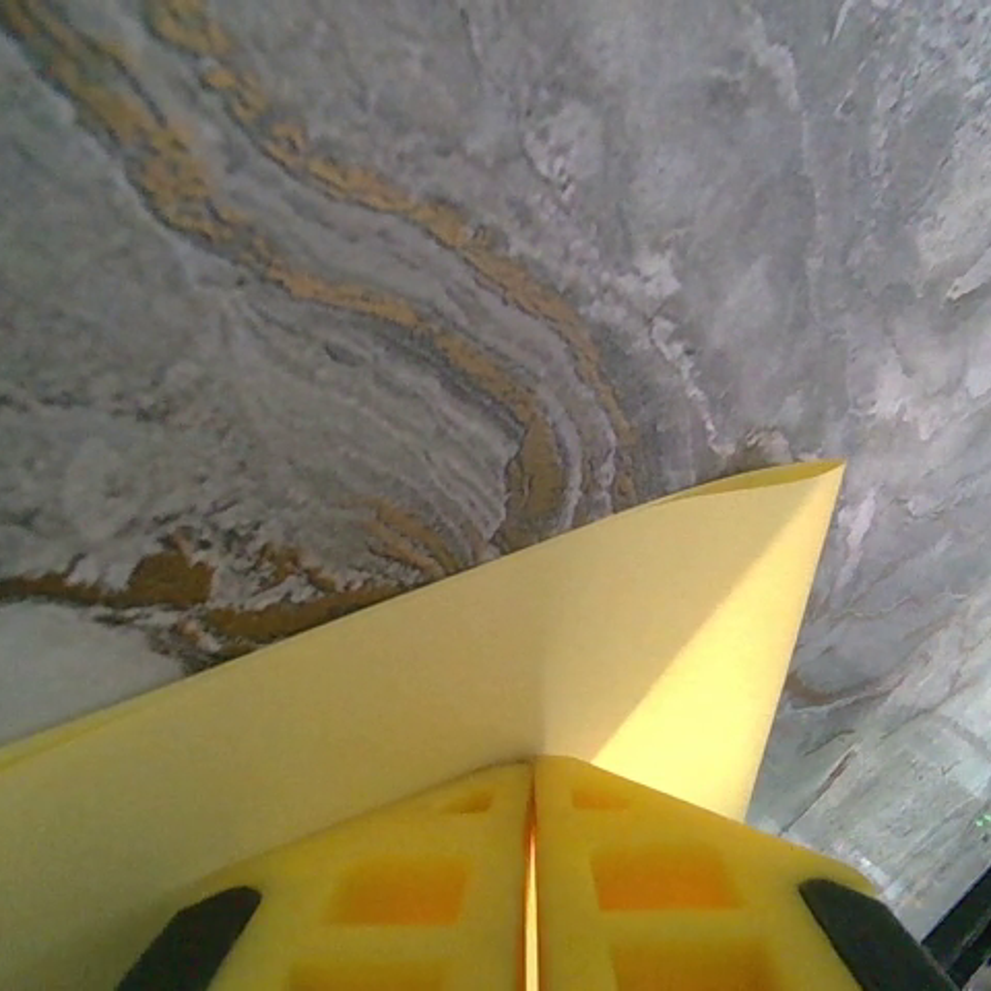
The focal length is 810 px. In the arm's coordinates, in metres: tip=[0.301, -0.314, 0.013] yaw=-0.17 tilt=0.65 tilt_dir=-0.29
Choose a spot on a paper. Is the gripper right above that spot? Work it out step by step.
Paper: pixel (457, 682)
Going straight down, the gripper lands at: (519, 799)
Error right in the image ~ -0.009 m
Error up in the image ~ 0.025 m
Image right, in the arm's axes = (cos(yaw), sin(yaw)) = (cos(-0.17), sin(-0.17)) = (0.986, -0.169)
Image up, in the arm's axes = (-sin(yaw), cos(yaw)) = (0.169, 0.986)
Move = error right * image right + error up * image up = -0.009 * (0.986, -0.169) + 0.025 * (0.169, 0.986) = (-0.005, 0.026) m
Goal = tip + move = (0.301, -0.314) + (-0.005, 0.026) = (0.296, -0.288) m
Distance to move = sqrt((-0.005)**2 + 0.026**2) = 0.026 m
Lined up (within 0.02 m)? 0.026 >= 0.02, so no
